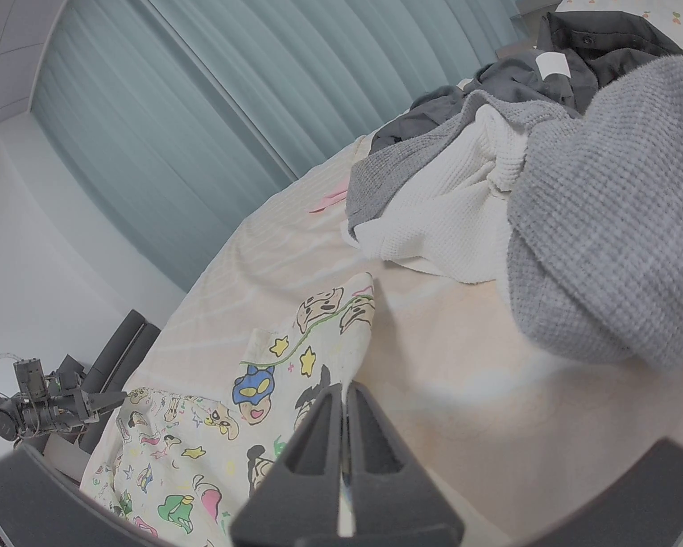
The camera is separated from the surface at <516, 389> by 82 mm.
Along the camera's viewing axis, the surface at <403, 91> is 918 mm out.
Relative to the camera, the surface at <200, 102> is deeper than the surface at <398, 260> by 795 mm.
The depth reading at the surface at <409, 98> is 938 mm.
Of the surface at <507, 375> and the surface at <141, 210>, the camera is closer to the surface at <507, 375>.
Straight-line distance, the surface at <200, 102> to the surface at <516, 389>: 1610 mm.
